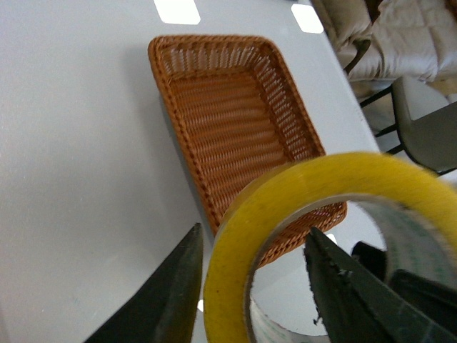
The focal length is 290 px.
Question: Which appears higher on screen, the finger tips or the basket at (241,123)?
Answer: the basket at (241,123)

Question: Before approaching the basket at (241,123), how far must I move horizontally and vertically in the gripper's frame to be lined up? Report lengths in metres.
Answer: right 0.015 / down 0.097

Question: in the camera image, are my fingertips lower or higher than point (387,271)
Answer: higher

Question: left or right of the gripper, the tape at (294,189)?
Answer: right

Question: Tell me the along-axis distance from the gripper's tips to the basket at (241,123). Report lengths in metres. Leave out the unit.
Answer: 0.388

